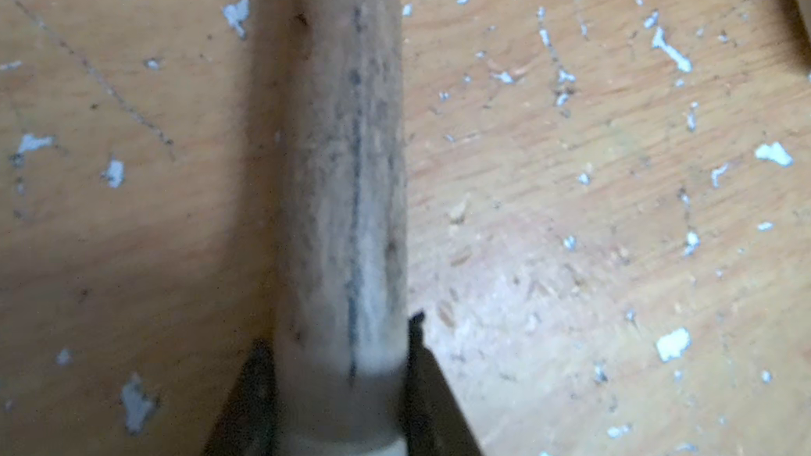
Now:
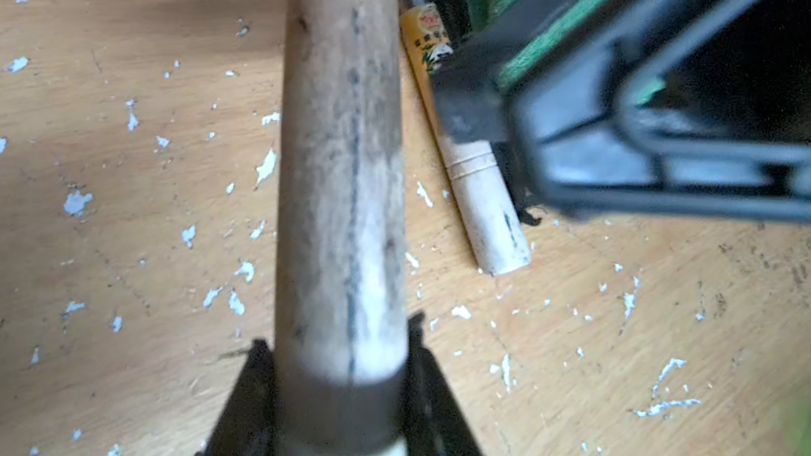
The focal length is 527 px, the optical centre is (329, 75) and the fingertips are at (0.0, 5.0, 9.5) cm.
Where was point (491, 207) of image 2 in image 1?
out of view
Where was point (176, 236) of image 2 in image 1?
[213, 16]
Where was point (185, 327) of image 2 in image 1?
[242, 180]
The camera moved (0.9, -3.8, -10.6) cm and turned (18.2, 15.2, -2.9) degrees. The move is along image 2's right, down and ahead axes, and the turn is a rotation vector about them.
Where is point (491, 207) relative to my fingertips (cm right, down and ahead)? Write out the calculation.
Same point in image 1: out of view, so can't triangulate
Estimated depth ≈ 24.3 cm
Right of the camera ≈ 7.5 cm
Down from the camera ≈ 5.7 cm
From the fingertips = (right, down, depth) - fingertips = (7.5, 5.7, 24.3) - (0.0, 5.0, 9.5) = (7.5, 0.7, 14.8) cm
Between the fingers? no
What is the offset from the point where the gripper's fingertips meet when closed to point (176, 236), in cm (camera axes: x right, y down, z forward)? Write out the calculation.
Same point in image 1: (213, 16)
Lens distortion: small
Corrected for the turn = (213, 16) rotated by (-18.2, -15.2, 2.9) degrees = (48, 178)
Parallax in x = 48 - 176 = -128 px
Pixels from centre = 48 - 329 = -281 px
Depth = (focal length · move right - pixels from centre · move ahead) / parallax = (527 · 0.9 - (-281) · (-10.6)) / (-128) = (474.3 - 2978.6) / (-128) = -2504.3 / (-128) = 19.6 cm
Right of the camera ≈ -5.7 cm
Down from the camera ≈ 5.6 cm
From the fingertips = (right, down, depth) - fingertips = (-5.7, 5.6, 19.6) - (0.0, 5.0, 9.5) = (-5.7, 0.6, 10.1) cm
Between the fingers? no
